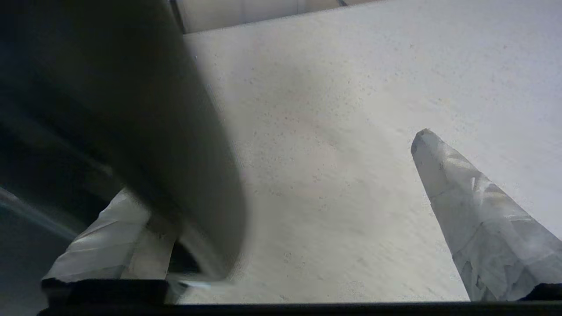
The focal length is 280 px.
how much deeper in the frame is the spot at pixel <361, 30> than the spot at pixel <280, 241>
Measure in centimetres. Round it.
17 centimetres, approximately.
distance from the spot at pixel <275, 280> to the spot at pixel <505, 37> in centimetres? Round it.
It comes to 43 centimetres.
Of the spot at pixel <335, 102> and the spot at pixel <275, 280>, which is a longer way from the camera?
My answer is the spot at pixel <335, 102>.
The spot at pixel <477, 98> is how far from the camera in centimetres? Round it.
30 centimetres, roughly.
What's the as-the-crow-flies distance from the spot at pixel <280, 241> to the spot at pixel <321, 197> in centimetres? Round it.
About 5 centimetres.
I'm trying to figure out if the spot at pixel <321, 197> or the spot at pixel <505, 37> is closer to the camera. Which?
That would be the spot at pixel <321, 197>.
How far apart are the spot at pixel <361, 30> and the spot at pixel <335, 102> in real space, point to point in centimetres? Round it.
15 centimetres
